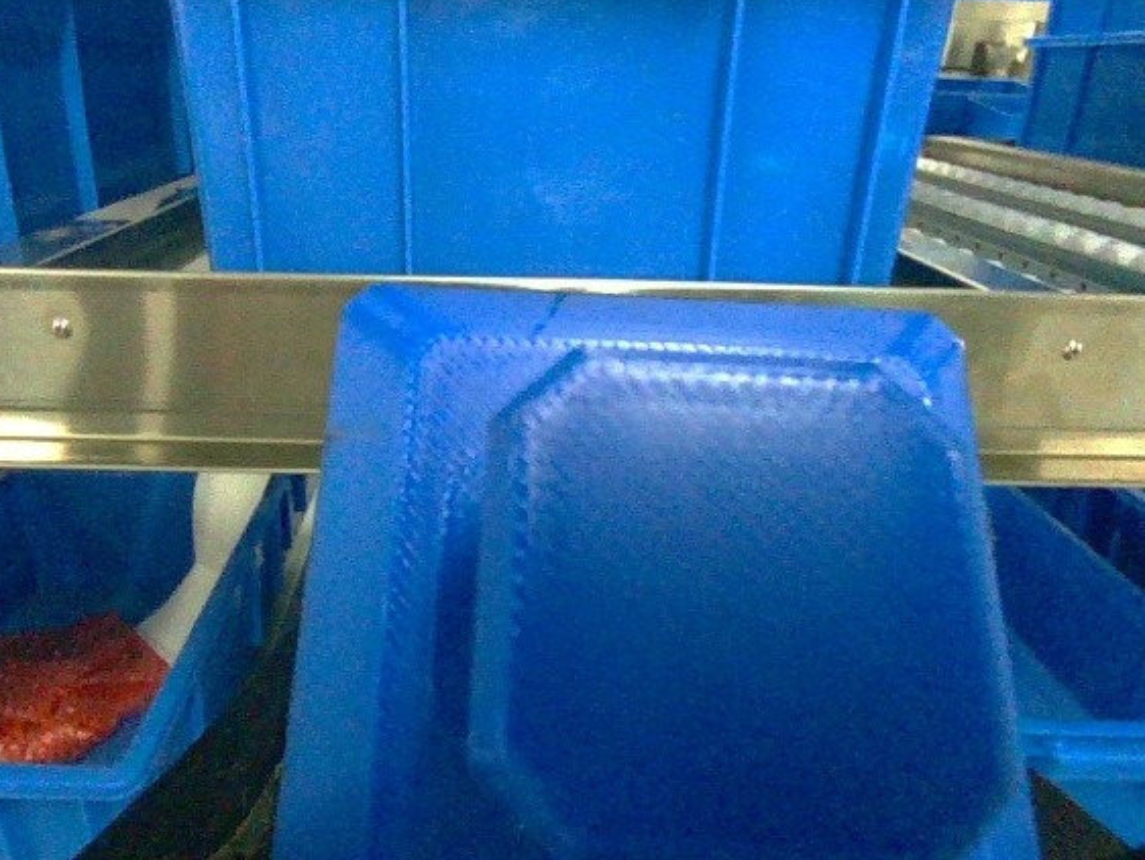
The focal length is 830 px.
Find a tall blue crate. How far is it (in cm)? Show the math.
Position in the image: (534, 109)
Endpoints: (184, 73), (934, 89)
Span in the image = sqrt((934 - 184)^2 + (89 - 73)^2) = 750 px
True span ≈ 31.2 cm
Distance from the camera = focal length * true span / span in the image = 830 * 31.2 / 750 = 34.5 cm
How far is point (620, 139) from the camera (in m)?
0.348
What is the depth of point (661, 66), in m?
0.336
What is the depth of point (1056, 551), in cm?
93.6
